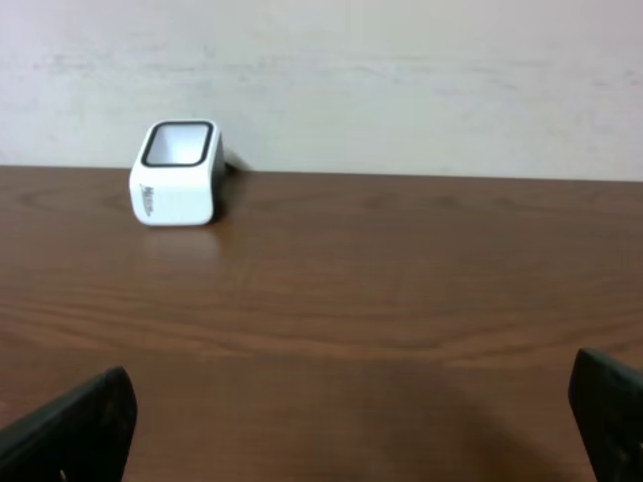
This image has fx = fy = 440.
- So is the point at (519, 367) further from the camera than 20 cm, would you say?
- yes
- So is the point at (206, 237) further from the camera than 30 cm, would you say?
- yes
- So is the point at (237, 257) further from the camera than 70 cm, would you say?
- no
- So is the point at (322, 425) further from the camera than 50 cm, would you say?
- no
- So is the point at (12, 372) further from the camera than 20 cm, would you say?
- yes
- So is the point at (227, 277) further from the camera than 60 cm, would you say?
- no
